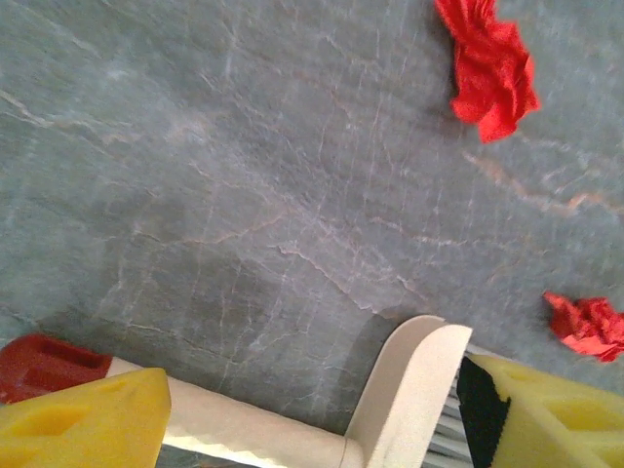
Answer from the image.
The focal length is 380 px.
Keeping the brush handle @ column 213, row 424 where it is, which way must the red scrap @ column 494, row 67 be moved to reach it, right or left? Left
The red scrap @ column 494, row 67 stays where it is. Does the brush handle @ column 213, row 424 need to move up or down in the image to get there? Up
